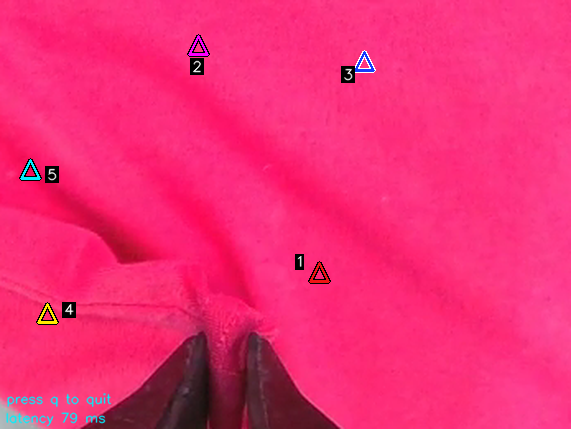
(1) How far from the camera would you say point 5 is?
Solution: 15.2 centimeters
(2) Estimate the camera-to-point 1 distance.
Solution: 17.4 centimeters
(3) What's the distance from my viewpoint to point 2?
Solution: 15.0 centimeters
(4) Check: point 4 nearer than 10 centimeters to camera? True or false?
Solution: False
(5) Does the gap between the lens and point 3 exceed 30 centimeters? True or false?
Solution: False
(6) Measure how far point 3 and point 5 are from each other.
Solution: 8.4 centimeters
